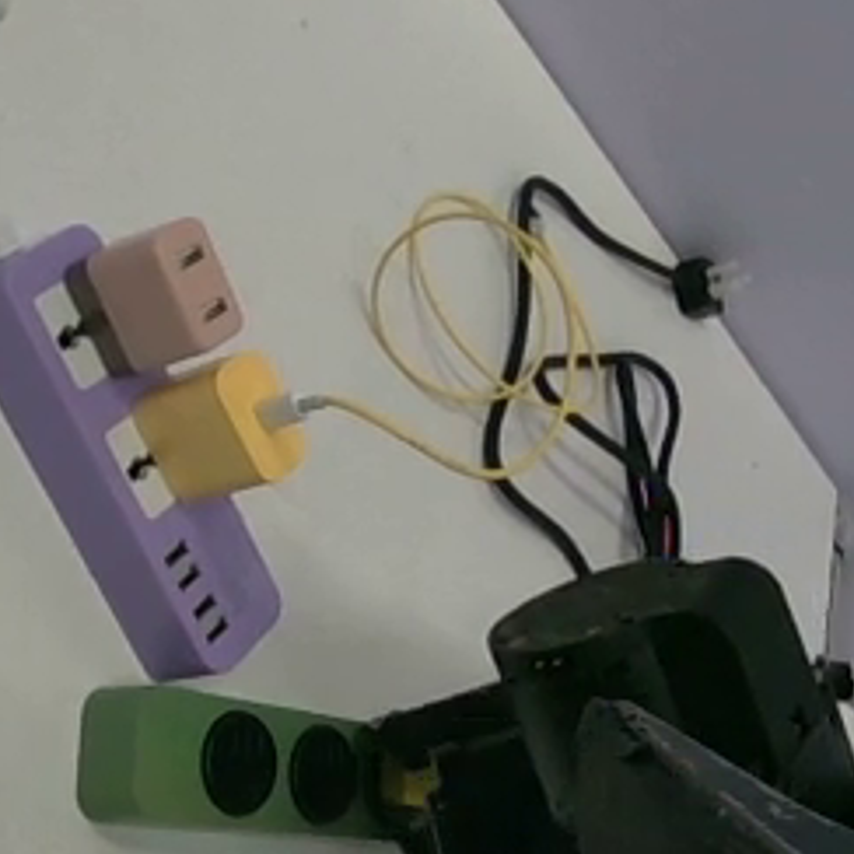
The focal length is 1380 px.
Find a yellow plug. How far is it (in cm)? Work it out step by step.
Pixel: (215, 432)
Edge pixels: (195, 373), (241, 486)
Apparent span = √((241 − 195)² + (486 − 373)²) = 122 px
Actual span ≈ 4.0 cm
Distance from the camera = focal length × actual span / apparent span = 1380 × 4.0 / 122 = 45.2 cm
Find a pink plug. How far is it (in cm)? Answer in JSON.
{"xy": [169, 292], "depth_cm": 42.3}
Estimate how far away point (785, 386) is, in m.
0.956
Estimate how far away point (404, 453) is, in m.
0.626
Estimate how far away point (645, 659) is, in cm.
32.8
